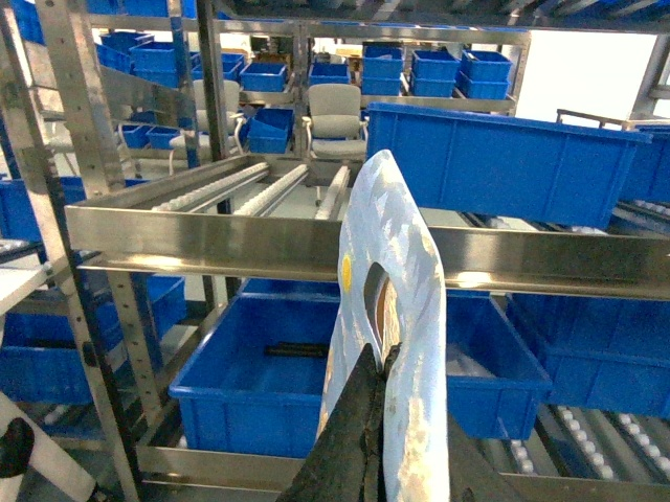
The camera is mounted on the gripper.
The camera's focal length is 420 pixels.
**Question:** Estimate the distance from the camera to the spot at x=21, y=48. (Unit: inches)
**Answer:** Approx. 25.9 inches.

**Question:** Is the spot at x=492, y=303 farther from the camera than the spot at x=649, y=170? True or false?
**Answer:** True.

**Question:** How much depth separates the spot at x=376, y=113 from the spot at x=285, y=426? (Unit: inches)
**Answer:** Approx. 6.5 inches.

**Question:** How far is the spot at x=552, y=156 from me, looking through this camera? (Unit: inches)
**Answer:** Approx. 27.9 inches.

